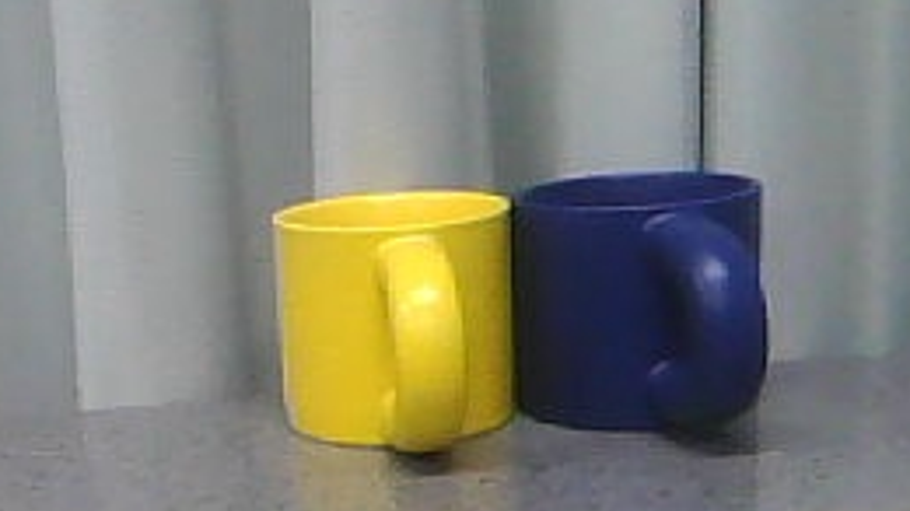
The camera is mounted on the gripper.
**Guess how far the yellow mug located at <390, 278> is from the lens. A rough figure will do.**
23 inches

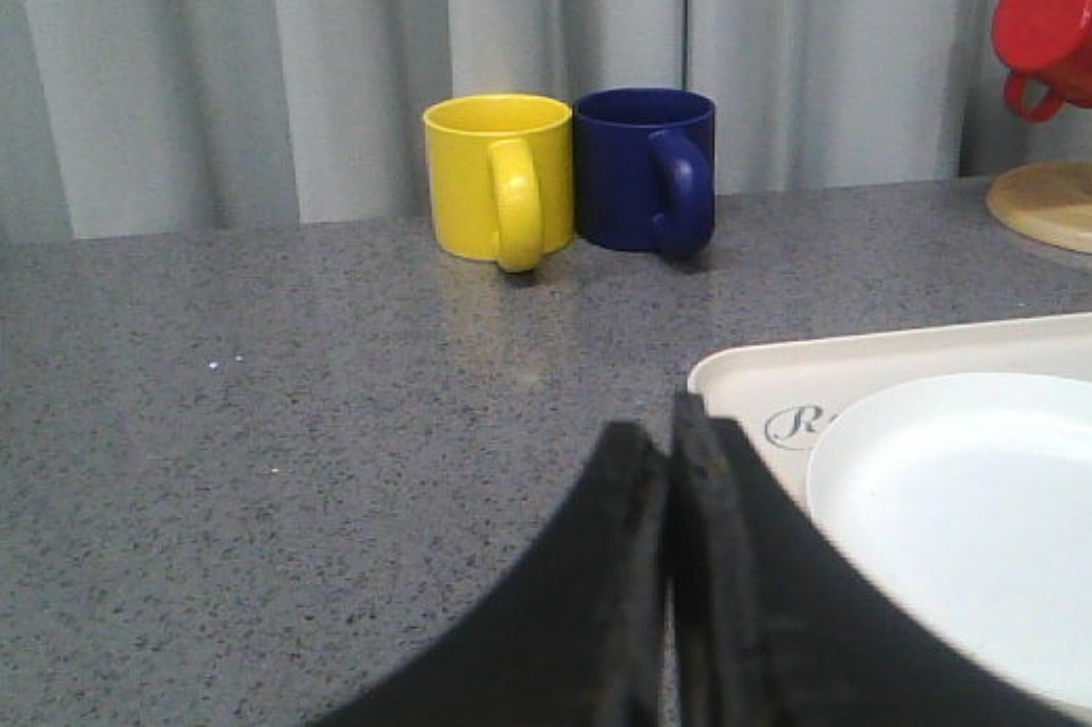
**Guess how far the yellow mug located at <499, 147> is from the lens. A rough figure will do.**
23 inches

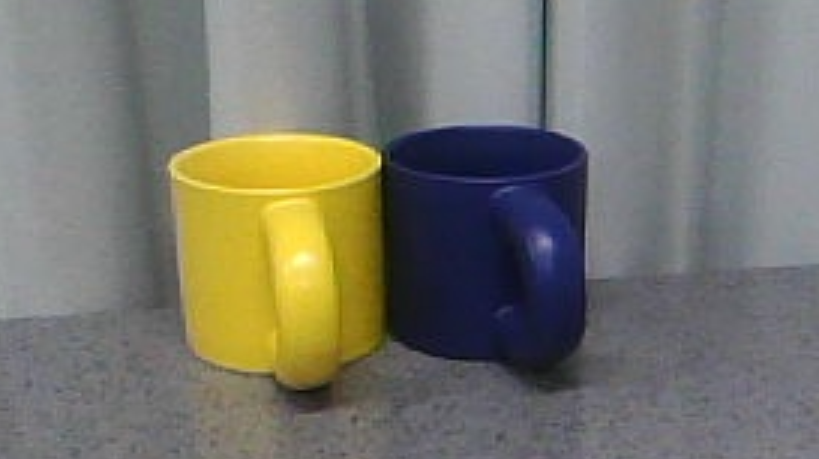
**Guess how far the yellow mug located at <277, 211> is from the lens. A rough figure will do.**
23 inches

